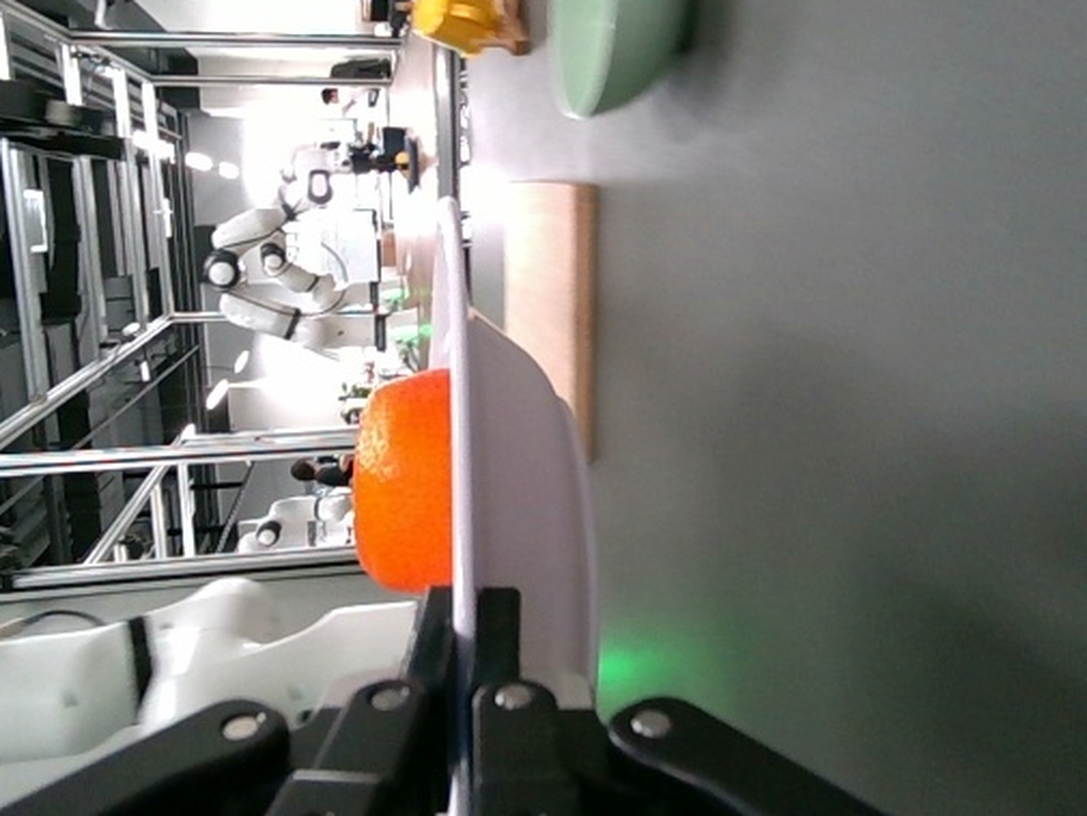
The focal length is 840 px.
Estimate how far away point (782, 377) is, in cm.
38.4
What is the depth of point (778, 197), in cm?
38.2
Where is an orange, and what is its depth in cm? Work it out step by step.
Location: (405, 509)
Edge pixels: (401, 380), (401, 591)
Span in the image = 591 - 380 = 211 px
Real span ~ 5.7 cm
Depth = focal length * real span / span in the image = 840 * 5.7 / 211 = 22.7 cm
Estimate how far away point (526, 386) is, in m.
0.198
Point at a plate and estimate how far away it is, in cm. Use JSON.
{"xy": [515, 416], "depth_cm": 19.1}
